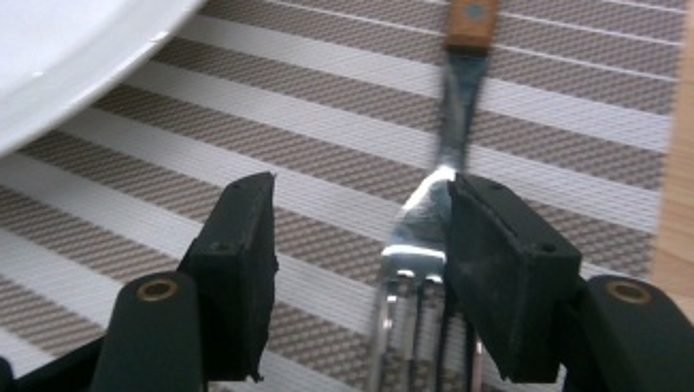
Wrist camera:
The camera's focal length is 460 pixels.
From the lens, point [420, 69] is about 13.6 cm away.
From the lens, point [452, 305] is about 9.5 cm away.
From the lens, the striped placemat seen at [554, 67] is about 13.2 cm away.
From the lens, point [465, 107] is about 12.8 cm away.
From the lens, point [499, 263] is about 7.6 cm away.
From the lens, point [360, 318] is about 10.9 cm away.
